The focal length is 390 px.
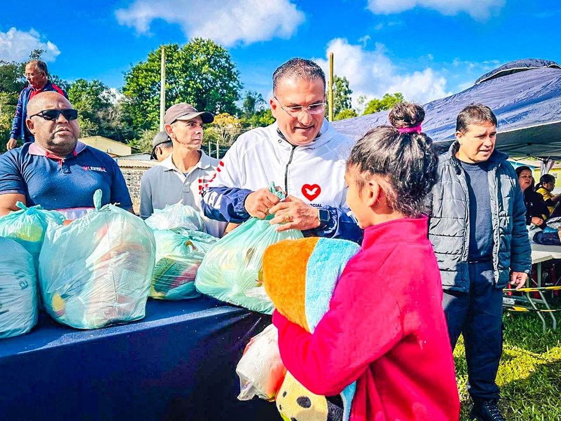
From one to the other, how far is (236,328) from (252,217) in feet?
1.31

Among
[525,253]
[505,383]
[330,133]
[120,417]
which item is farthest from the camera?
[505,383]

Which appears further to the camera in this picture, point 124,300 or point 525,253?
point 525,253

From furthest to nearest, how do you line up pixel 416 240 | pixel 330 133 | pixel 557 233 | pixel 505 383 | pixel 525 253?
1. pixel 557 233
2. pixel 505 383
3. pixel 525 253
4. pixel 330 133
5. pixel 416 240

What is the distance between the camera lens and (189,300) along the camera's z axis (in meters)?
1.54

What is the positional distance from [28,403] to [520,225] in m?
2.78

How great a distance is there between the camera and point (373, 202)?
3.30 ft

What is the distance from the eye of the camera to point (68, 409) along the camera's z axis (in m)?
1.11

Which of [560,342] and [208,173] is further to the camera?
[560,342]

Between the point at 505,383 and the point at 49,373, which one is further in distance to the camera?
the point at 505,383

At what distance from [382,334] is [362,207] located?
1.10 feet

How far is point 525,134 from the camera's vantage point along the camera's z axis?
5.06 m

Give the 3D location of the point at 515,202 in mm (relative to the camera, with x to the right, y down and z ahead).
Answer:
(1527, -51, 2562)

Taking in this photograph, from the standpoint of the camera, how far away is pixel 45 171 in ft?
6.40

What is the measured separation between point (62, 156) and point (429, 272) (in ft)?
6.21

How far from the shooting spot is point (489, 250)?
2461 mm

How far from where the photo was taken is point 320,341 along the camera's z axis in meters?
0.88

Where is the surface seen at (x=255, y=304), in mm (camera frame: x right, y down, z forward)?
(-88, 328, 1369)

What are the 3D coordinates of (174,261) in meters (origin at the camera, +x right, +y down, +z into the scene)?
(-0.41, 0.19, 1.52)

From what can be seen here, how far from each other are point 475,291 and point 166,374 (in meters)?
1.98

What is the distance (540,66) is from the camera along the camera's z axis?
527 cm

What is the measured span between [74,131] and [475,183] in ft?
7.79

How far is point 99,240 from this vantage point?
1207 millimetres
